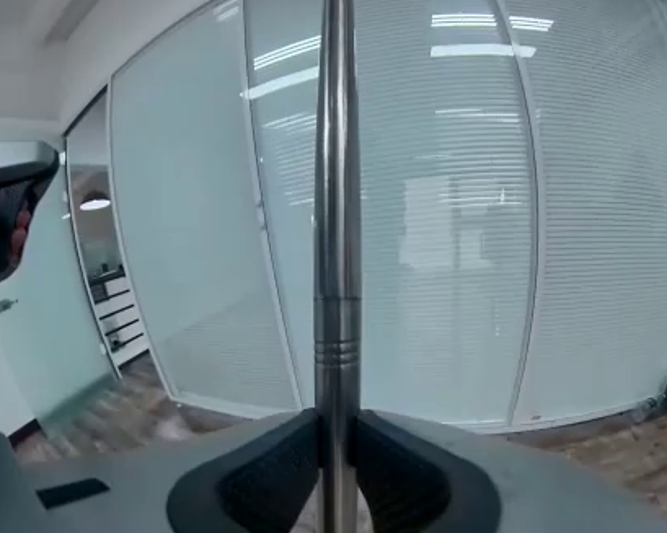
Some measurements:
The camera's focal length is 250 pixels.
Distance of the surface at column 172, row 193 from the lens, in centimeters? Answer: Around 110.0 centimeters
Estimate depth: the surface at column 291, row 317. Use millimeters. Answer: Around 1065 millimeters
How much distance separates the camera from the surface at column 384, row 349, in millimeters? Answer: Around 987 millimeters
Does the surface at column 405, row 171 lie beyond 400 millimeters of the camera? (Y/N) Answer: Y
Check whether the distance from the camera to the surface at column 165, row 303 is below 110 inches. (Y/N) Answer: Y
